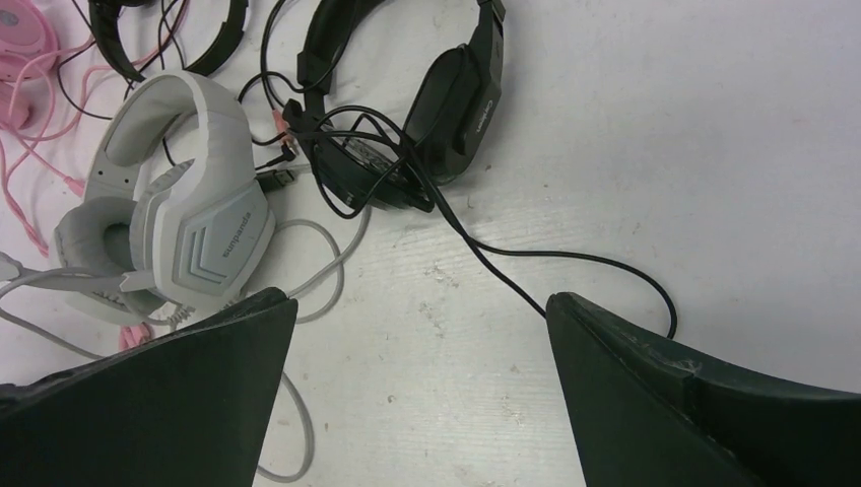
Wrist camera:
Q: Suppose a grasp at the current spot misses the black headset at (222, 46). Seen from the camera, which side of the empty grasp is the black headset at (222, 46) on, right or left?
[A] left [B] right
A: A
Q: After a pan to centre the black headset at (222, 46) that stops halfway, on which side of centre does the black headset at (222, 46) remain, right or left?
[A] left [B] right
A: A
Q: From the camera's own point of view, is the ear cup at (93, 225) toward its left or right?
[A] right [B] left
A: B
